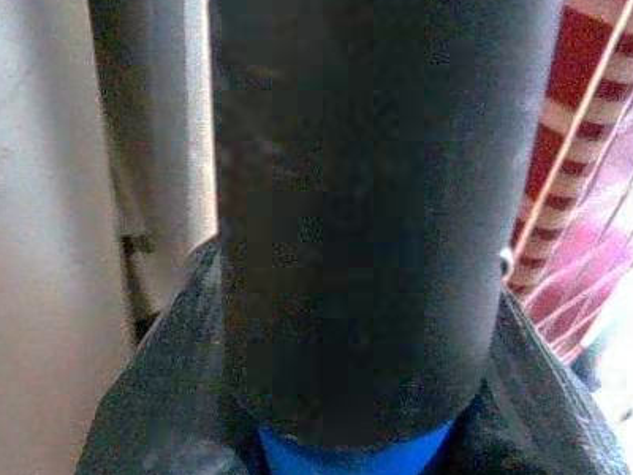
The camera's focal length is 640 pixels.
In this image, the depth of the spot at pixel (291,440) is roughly 6.1 cm.
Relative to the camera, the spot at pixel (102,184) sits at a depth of 52.7 cm.
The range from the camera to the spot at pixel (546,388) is 6.5 cm.
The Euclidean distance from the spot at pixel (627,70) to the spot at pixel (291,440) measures 22.7 cm.
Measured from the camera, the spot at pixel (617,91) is 24.5 cm away.
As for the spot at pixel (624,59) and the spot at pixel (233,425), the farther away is the spot at pixel (624,59).
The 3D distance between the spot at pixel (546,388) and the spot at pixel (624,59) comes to 21.0 cm.
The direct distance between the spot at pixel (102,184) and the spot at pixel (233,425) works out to 50.1 cm.
